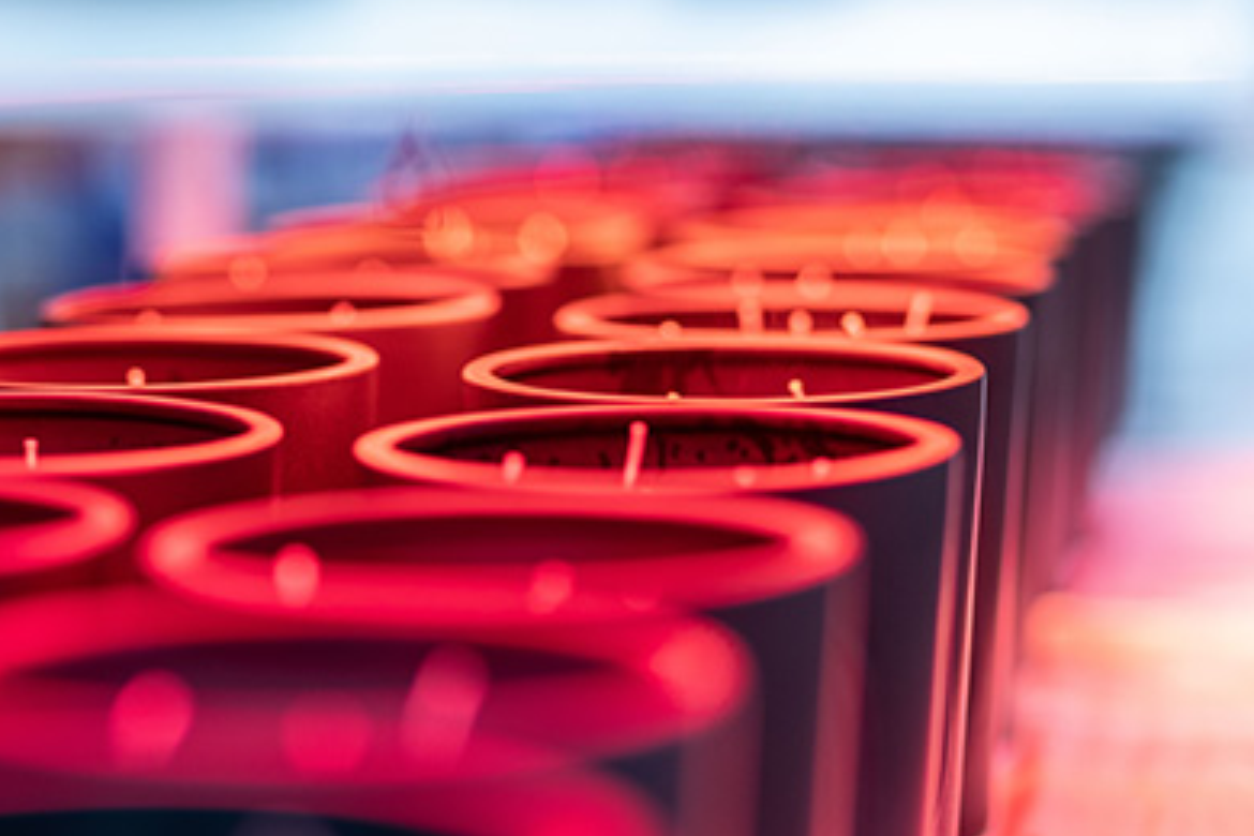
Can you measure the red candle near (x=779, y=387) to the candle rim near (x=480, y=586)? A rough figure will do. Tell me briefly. Best guess: 10 in.
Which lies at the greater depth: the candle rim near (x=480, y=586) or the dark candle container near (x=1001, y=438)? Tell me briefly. the dark candle container
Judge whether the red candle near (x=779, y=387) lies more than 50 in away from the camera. No
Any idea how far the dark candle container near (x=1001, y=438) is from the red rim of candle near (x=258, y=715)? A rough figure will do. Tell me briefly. Close to 14 in.
